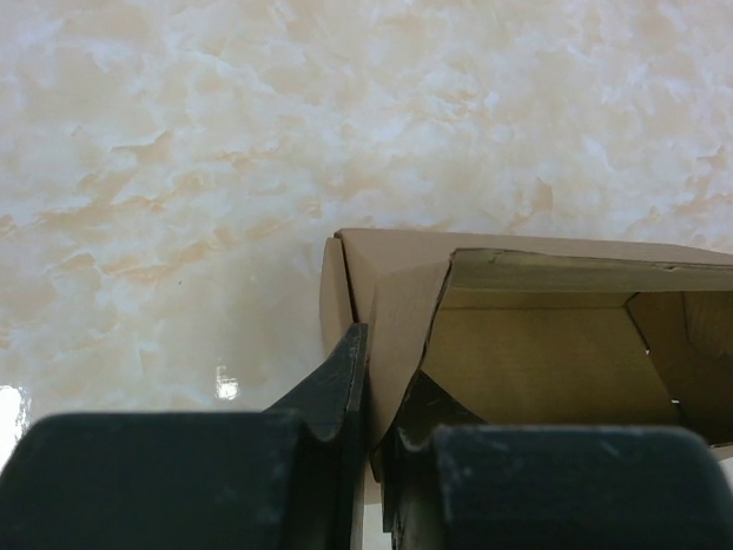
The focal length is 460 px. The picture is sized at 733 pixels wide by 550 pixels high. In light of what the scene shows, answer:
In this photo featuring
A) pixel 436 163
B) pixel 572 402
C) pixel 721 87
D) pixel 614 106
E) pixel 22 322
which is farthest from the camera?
pixel 721 87

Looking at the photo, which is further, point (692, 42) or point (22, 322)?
point (692, 42)

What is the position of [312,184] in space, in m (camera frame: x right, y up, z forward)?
(-0.028, 0.047, 0.238)

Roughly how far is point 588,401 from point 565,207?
0.111m

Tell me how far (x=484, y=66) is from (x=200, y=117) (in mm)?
168

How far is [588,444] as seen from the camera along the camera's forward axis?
1.28 inches

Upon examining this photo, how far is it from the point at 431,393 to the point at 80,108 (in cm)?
22.5

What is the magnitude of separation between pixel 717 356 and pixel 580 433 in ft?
0.788

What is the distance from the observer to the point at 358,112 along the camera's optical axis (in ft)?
0.828

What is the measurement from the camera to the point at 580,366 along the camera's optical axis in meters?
0.240

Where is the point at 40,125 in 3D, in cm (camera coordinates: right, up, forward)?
(-15.3, 7.0, 21.4)

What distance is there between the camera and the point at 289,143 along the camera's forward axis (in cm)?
24.0

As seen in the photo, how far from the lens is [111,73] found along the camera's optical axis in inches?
8.92

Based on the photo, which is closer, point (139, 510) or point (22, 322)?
point (139, 510)

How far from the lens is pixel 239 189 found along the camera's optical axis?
23.0 centimetres

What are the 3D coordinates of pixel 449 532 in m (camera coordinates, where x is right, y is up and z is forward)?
(0.005, -0.017, 0.030)

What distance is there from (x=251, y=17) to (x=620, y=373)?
277 mm

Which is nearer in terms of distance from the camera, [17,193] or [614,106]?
[17,193]

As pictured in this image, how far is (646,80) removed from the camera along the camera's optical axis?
30.5cm

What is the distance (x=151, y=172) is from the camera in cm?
22.1

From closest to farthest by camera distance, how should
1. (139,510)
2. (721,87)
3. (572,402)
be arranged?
(139,510) → (572,402) → (721,87)

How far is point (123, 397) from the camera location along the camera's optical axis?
0.200 m
